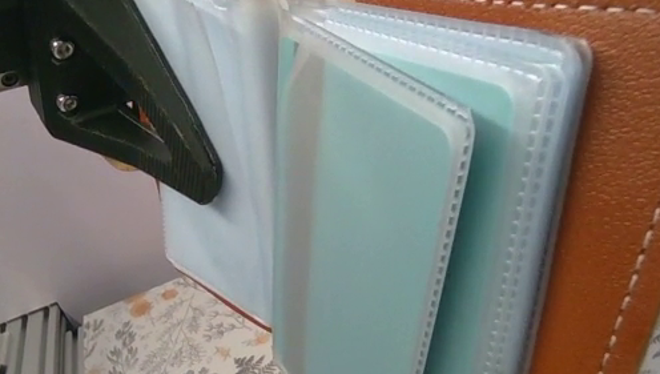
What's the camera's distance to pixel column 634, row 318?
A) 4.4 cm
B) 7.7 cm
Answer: B
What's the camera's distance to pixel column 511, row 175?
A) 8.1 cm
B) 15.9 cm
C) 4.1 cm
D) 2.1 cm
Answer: A
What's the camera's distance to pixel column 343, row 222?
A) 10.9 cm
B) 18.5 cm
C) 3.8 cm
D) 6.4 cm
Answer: A
